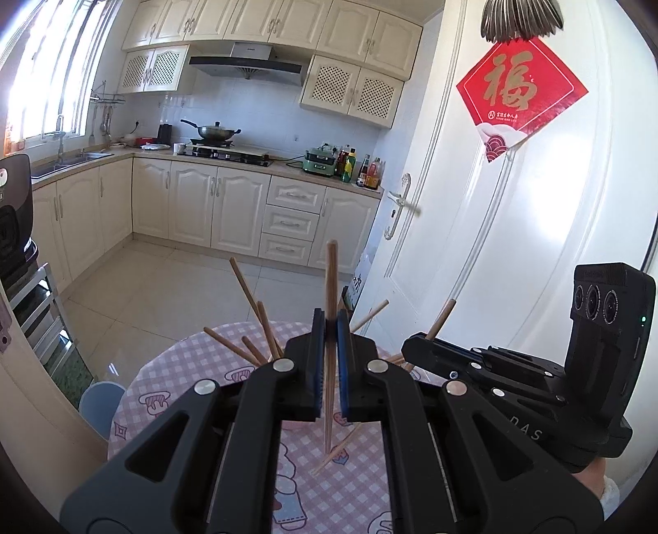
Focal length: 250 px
The 3D distance between the point at [349, 460] and the point at [526, 368] comes to 0.9 feet.
The 3D distance between the point at [262, 275] and the point at [142, 134] comes to 6.3 feet.
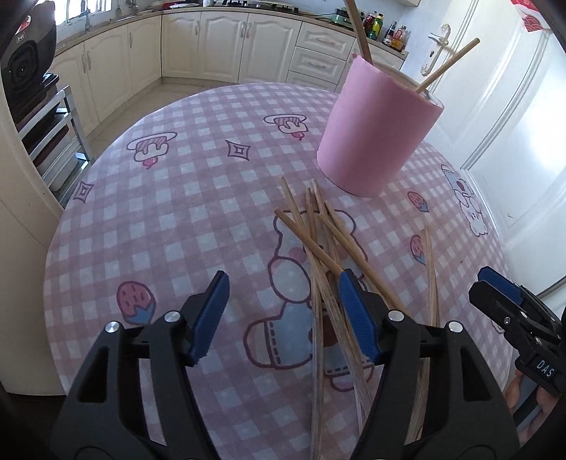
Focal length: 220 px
The 3D distance between the point at [250, 261] and the point at [253, 93] comes to 0.8 feet.
The 3D distance between the point at [192, 90] and the point at [103, 188] comes to 6.1 feet.
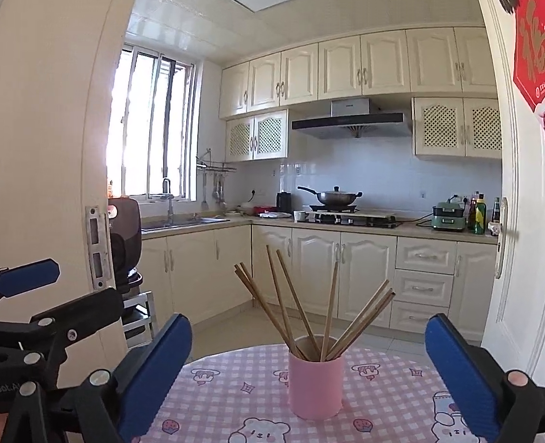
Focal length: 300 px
The 3D distance between the point at [123, 355] and the point at [370, 423] comes to 1.5 feet.
The 3D distance between the point at [475, 198] and the point at [496, 249] comes to 1.7 feet.
